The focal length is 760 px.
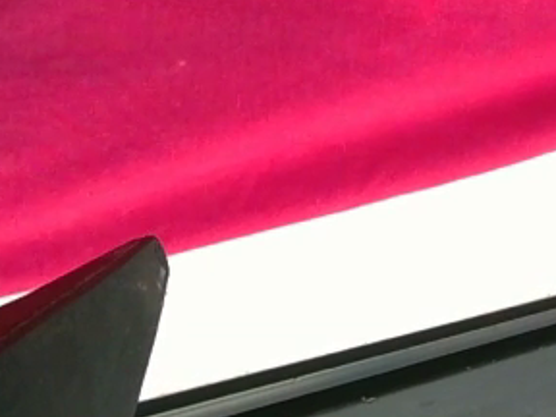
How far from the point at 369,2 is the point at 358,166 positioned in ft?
0.184

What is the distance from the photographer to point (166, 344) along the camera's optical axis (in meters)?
0.259

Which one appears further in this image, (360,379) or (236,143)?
(360,379)

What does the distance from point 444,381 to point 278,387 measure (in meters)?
0.095

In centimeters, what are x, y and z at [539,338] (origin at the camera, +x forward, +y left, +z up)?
(37.6, -13.2, -6.8)

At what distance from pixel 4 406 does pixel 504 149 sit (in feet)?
0.613

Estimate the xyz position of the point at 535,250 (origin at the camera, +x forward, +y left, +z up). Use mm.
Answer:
(315, -109, -19)

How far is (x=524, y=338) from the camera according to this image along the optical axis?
370mm

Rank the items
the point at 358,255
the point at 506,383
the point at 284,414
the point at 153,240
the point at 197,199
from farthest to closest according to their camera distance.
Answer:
the point at 506,383 > the point at 284,414 > the point at 358,255 > the point at 197,199 > the point at 153,240

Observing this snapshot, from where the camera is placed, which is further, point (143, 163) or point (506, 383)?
point (506, 383)

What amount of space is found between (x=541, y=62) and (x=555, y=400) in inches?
10.51

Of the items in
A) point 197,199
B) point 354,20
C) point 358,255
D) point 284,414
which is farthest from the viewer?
point 284,414

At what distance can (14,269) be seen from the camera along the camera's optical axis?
208 millimetres

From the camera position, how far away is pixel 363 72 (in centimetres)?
20.4

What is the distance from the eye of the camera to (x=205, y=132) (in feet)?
0.652

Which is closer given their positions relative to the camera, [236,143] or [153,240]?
[153,240]

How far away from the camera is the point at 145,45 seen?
176 mm

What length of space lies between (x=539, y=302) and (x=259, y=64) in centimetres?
22.1

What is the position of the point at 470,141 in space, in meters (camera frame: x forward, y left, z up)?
(0.237, -0.061, 0.021)

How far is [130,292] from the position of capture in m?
0.136

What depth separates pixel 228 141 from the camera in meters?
0.204

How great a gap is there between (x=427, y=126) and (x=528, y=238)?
105 millimetres

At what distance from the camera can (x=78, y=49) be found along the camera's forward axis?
0.560 ft
